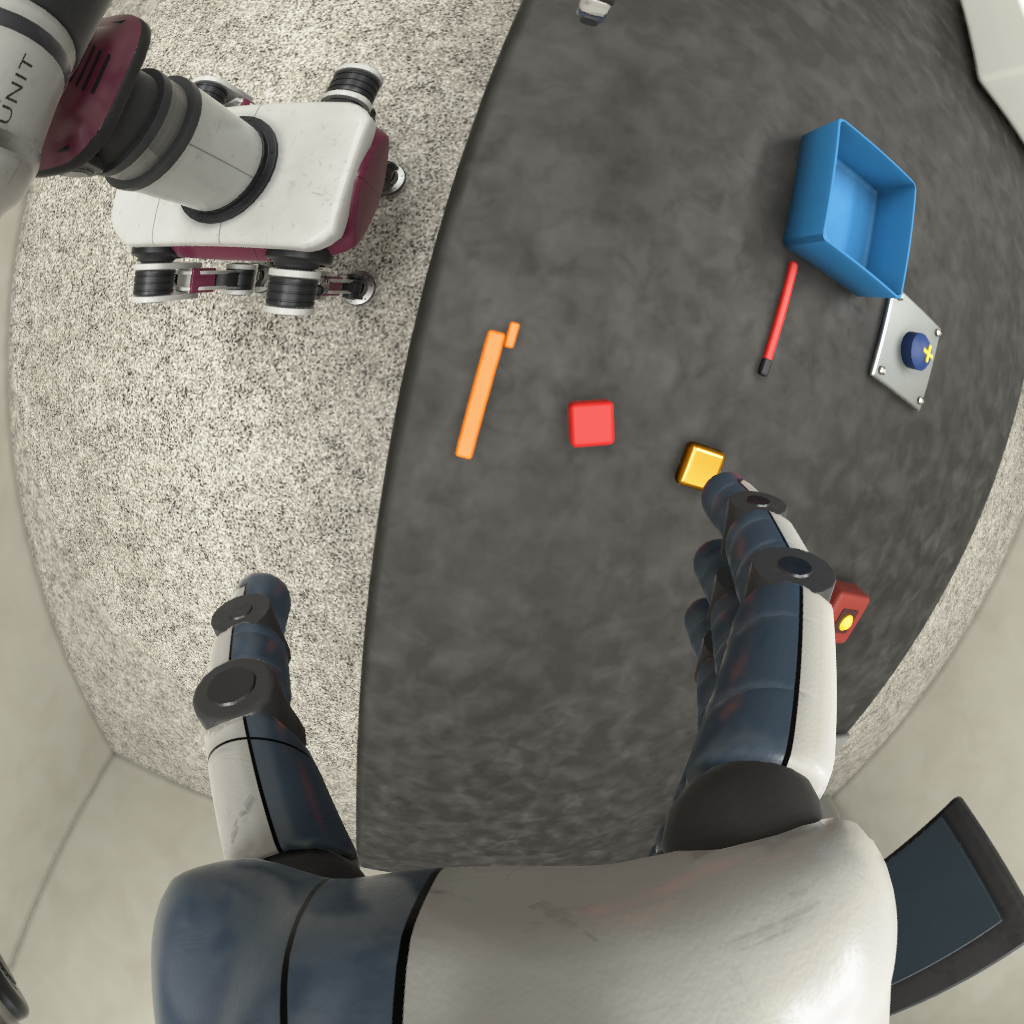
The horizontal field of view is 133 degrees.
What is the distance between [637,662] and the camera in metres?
0.57

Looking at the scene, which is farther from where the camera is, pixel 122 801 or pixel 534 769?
pixel 122 801

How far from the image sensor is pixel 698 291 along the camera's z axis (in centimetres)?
38.4

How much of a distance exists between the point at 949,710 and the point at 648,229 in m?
3.82

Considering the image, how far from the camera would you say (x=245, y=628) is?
98 millimetres

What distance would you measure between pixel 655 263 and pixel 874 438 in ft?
1.30

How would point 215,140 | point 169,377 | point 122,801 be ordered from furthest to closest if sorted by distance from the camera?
point 122,801 > point 169,377 > point 215,140

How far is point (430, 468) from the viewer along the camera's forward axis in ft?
1.46

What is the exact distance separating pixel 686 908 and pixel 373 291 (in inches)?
48.66

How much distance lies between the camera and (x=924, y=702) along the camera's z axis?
2.08m

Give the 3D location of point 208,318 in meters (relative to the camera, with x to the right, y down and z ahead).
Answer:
(-0.913, -0.582, 1.015)

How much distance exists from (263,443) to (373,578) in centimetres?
95.1

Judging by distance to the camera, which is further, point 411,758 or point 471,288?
point 411,758

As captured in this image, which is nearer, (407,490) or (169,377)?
(407,490)

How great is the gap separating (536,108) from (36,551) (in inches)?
104.70

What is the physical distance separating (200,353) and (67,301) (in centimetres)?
76.5

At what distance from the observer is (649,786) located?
0.72 metres

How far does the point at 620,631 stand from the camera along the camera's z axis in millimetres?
547

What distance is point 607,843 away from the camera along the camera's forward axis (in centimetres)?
83.1

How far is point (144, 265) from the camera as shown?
0.53 meters

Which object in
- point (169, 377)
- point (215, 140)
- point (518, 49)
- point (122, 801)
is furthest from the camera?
point (122, 801)

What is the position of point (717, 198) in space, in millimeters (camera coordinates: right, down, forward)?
(214, -327, 342)

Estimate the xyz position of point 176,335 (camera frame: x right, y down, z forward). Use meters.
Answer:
(-1.051, -0.553, 1.019)
